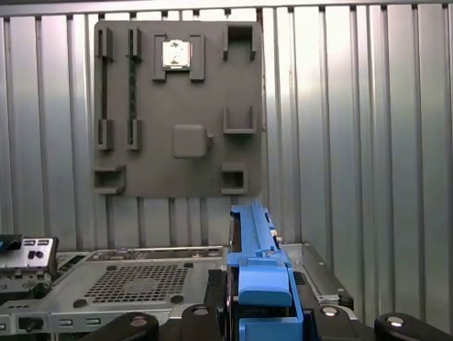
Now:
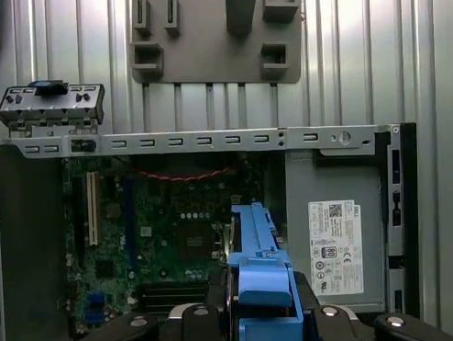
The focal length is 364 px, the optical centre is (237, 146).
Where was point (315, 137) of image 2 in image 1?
hidden
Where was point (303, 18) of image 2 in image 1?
[263, 129]
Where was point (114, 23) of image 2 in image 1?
[77, 133]
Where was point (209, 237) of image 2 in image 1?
out of view
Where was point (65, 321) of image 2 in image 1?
out of view
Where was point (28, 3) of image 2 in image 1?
out of view
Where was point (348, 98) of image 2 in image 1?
[306, 211]
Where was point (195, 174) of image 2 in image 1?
hidden
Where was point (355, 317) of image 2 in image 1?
on the gripper
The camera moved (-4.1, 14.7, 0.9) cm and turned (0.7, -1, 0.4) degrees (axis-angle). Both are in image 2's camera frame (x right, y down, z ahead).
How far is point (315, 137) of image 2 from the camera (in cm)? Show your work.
In image 1: hidden, so can't triangulate
Depth ≈ 28.0 cm
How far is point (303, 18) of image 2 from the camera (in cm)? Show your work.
In image 1: (263, 129)
Lens distortion: small
Without the rotation = (263, 129) rotated by (-0.7, 1, -0.4) degrees = (269, 133)
Parallax in y = 133 - 18 = 115 px
Pixels from centre = 133 - 146 = -13 px
Depth = (focal length × move down - pixels from centre × move ahead) / parallax = (364 × 14.7 - (-13) × 0.9) / 115 = (5350.8 - (-11.7)) / 115 = 5362.5 / 115 = 46.6 cm
